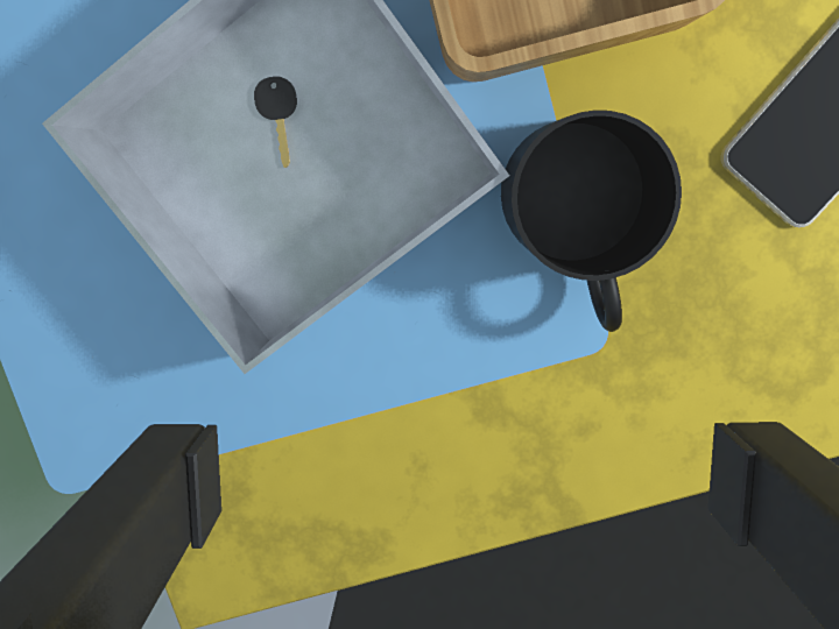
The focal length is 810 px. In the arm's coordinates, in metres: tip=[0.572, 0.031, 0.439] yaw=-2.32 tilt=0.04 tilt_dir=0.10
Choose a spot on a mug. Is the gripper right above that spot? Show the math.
Mug: pixel (593, 200)
Going straight down, the gripper lands at: (446, 262)
Gap right in the image ≈ 0.092 m
Gap up in the image ≈ 0.039 m
Image right, in the arm's axes = (cos(yaw), sin(yaw)) = (cos(-2.32), sin(-2.32)) = (-0.681, -0.732)
Image up, in the arm's axes = (-sin(yaw), cos(yaw)) = (0.732, -0.681)
Move = gap right × image right + gap up × image up = 0.092 × (-0.681, -0.732) + 0.039 × (0.732, -0.681) = (-0.034, -0.094) m
Target = tip + move = (0.572, 0.031) + (-0.034, -0.094) = (0.538, -0.063) m
Length of the move = √((-0.034)² + (-0.094)²) = 0.100 m
Lined up (within 0.02 m)? 0.100 ≥ 0.02, so no
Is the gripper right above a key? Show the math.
Key: pixel (276, 107)
Going straight down, the gripper lands at: (446, 262)
Gap right in the image ≈ -0.105 m
Gap up in the image ≈ 0.096 m
Image right, in the arm's axes = (cos(yaw), sin(yaw)) = (cos(-2.32), sin(-2.32)) = (-0.681, -0.732)
Image up, in the arm's axes = (-sin(yaw), cos(yaw)) = (0.732, -0.681)
Move = gap right × image right + gap up × image up = -0.105 × (-0.681, -0.732) + 0.096 × (0.732, -0.681) = (0.142, 0.011) m
Target = tip + move = (0.572, 0.031) + (0.142, 0.011) = (0.714, 0.042) m
Length of the move = √(0.142² + 0.011²) = 0.142 m
Lined up (within 0.02 m)? 0.142 ≥ 0.02, so no
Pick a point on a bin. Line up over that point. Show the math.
Bin: pixel (230, 174)
Going straight down, the gripper lands at: (446, 262)
Gap right in the image ≈ -0.137 m
Gap up in the image ≈ 0.054 m
Image right, in the arm's axes = (cos(yaw), sin(yaw)) = (cos(-2.32), sin(-2.32)) = (-0.681, -0.732)
Image up, in the arm's axes = (-sin(yaw), cos(yaw)) = (0.732, -0.681)
Move = gap right × image right + gap up × image up = -0.137 × (-0.681, -0.732) + 0.054 × (0.732, -0.681) = (0.133, 0.064) m
Target = tip + move = (0.572, 0.031) + (0.133, 0.064) = (0.705, 0.095) m
Length of the move = √(0.133² + 0.064²) = 0.148 m
Already lined up (within 0.02 m)? 0.148 ≥ 0.02, so no
